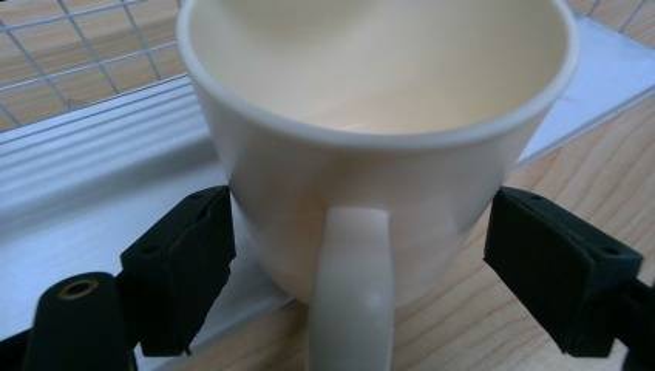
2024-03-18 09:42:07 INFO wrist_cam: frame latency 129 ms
Are the camera and the spot at [200, 183] separated by more than 7 centimetres? Yep.
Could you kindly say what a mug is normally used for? A mug is normally used for drinking beverages such as coffee or tea.
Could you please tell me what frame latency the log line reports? The log line reports a frame latency of 129 ms.
Report the depth value at the mug located at [371, 155]. A rough figure will do. Reply in plain English. Depth: 5 centimetres.
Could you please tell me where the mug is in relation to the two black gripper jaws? The mug is between the two black gripper jaws.
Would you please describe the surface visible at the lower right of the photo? It is a light brown surface with a wood-grain pattern.
